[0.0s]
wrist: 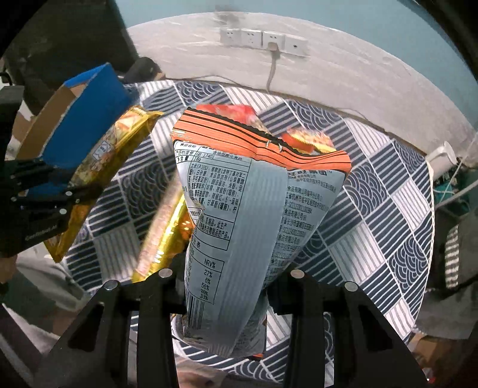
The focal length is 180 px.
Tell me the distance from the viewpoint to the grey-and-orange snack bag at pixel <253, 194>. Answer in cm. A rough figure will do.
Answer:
~6 centimeters
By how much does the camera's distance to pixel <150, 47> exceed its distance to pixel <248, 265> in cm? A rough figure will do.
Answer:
~58 centimeters
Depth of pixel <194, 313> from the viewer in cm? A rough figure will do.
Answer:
~6 centimeters
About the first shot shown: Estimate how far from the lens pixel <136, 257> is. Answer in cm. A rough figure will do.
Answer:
~21 centimeters
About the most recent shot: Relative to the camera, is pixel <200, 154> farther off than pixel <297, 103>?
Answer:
no
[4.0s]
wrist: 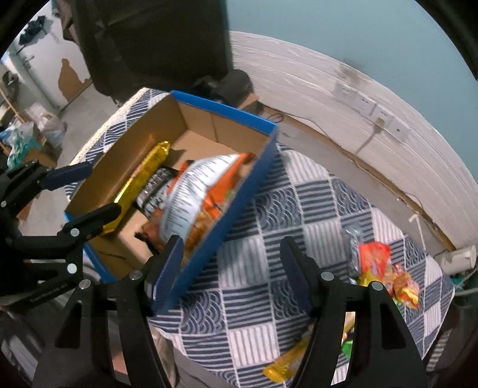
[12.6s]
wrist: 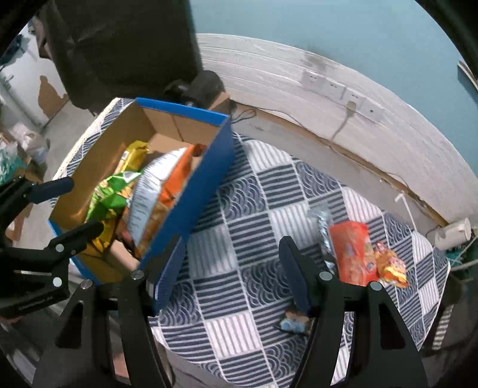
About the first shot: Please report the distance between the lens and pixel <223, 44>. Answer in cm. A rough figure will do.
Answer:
~58 centimeters
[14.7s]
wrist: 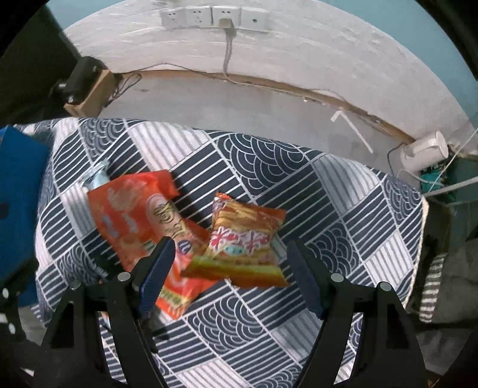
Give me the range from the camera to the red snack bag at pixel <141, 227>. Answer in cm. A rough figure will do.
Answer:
~15 centimeters
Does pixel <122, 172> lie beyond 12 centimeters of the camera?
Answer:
yes
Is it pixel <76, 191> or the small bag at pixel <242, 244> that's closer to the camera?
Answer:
the small bag at pixel <242, 244>
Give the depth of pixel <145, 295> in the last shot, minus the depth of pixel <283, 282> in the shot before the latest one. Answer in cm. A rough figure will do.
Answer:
-19 centimeters
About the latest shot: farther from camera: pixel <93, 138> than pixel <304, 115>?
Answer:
no
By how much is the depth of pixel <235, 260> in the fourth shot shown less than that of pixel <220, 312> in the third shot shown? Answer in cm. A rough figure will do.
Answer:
12 centimeters
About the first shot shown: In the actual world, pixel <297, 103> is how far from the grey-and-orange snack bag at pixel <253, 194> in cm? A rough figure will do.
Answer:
~27 centimeters
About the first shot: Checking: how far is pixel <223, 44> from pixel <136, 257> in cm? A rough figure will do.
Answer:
~80 centimeters
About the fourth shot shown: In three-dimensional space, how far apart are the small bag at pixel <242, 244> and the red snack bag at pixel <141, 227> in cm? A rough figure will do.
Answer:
~9 centimeters
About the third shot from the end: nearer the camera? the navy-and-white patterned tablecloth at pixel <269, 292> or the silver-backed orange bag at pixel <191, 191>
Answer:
the silver-backed orange bag
